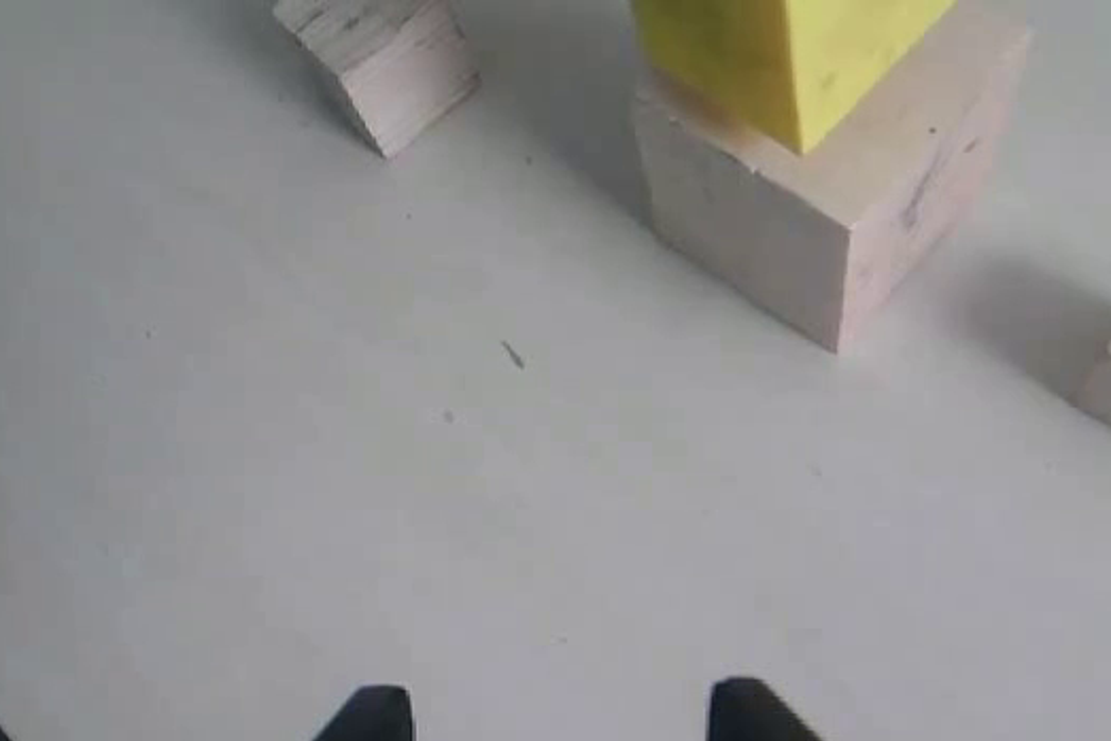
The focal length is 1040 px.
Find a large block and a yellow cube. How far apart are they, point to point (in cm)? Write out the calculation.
Large block: pixel (821, 232), depth: about 29.5 cm
Yellow cube: pixel (789, 64), depth: about 24.7 cm
Gap across the image: about 3.5 cm
Depth gap = 29.5 - 24.7 = 4.8 cm
Total distance = sqrt(gap across the image^2 + depth gap^2) = sqrt(3.5^2 + 4.8^2) = 5.9 cm
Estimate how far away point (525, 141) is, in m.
0.41
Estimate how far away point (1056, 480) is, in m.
0.32
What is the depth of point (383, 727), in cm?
10.4
